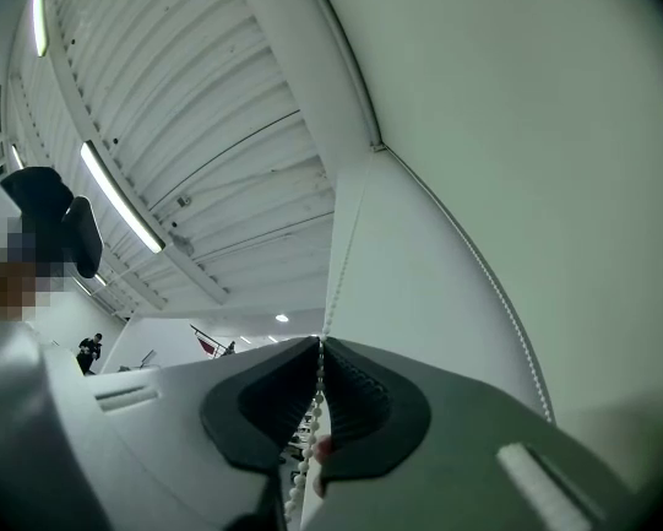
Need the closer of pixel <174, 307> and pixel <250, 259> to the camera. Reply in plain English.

Looking at pixel <174, 307> and pixel <250, 259>, what sits nearer the lens is pixel <250, 259>.

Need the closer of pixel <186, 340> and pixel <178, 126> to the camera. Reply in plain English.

Looking at pixel <186, 340> and pixel <178, 126>, what sits nearer the lens is pixel <178, 126>.

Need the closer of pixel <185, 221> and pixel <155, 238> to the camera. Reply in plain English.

Looking at pixel <185, 221> and pixel <155, 238>, what sits nearer the lens is pixel <155, 238>.

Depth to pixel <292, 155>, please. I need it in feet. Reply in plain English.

In this image, the depth of pixel <292, 155> is roughly 3.3 feet.

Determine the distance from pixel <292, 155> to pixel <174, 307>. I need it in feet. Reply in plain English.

The estimated distance from pixel <174, 307> to pixel <292, 155> is 10.0 feet.

